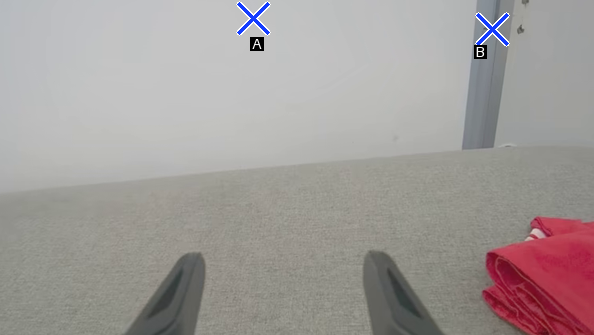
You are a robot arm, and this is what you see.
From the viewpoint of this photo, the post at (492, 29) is 57.6 cm away.
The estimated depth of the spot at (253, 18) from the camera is 57.0 cm.
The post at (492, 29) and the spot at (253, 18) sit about 34.0 cm from each other.
